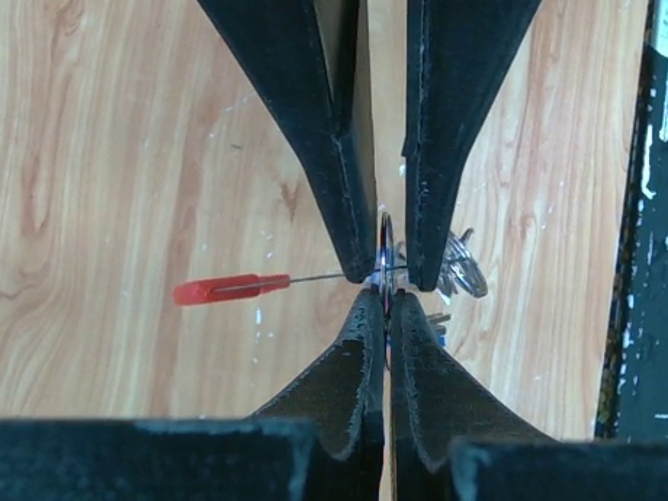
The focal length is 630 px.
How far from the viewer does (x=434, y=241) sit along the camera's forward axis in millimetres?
122

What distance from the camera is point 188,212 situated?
0.398m

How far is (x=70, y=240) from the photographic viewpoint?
40.6cm

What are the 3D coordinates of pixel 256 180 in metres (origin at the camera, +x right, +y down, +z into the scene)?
(-0.047, -0.043, 0.394)

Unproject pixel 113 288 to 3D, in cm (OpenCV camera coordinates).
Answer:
(-13.4, 2.3, 40.3)

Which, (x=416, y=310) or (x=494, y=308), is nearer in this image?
(x=416, y=310)

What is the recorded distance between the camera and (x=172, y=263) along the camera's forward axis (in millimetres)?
399

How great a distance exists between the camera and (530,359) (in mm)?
373

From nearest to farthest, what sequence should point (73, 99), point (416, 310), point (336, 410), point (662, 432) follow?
point (336, 410)
point (416, 310)
point (662, 432)
point (73, 99)

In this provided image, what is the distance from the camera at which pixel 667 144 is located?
14.45 inches

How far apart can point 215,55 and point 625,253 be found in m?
0.285

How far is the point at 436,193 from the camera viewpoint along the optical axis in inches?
4.37

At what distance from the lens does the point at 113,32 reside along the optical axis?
0.405 metres

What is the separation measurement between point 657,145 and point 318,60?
13.53 inches

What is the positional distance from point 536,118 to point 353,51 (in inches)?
11.52

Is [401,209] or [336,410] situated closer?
[336,410]

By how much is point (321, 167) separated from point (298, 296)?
28.5 cm

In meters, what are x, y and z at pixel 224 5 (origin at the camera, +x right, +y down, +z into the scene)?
(-0.014, -0.032, 0.083)

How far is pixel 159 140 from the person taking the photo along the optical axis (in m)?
0.401

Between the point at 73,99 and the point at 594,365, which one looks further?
the point at 73,99

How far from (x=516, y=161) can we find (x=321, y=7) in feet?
1.021

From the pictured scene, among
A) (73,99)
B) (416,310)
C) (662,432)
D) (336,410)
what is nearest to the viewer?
(336,410)

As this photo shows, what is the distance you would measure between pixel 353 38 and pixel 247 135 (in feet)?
0.947
